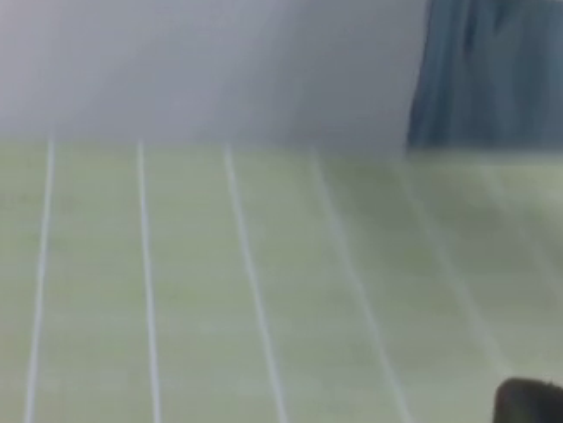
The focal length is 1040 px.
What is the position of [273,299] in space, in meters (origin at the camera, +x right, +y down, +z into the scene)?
(-0.003, 0.038, 0.453)

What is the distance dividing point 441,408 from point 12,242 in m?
0.223

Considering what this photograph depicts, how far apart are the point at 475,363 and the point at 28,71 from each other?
0.371 meters

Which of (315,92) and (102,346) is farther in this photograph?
(315,92)

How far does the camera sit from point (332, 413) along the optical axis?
1.268ft

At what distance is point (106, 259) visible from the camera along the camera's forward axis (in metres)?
0.480

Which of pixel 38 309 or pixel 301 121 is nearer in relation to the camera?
pixel 38 309

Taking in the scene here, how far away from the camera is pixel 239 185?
0.540 meters

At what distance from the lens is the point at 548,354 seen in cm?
41.5

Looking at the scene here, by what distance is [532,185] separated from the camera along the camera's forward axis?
1.747ft

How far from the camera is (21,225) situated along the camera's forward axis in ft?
1.663

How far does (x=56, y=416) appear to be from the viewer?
391 mm

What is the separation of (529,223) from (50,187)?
23.9cm

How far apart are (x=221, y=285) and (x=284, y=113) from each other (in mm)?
262

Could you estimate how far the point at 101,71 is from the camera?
0.666m

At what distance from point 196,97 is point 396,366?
0.322m

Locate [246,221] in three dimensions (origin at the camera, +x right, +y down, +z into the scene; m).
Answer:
(-0.017, 0.005, 0.510)

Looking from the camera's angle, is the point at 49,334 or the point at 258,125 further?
the point at 258,125

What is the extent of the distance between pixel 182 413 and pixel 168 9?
13.16 inches

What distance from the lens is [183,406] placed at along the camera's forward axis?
1.284 feet

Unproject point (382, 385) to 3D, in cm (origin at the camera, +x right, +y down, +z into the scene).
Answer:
(3.8, 6.7, 40.3)
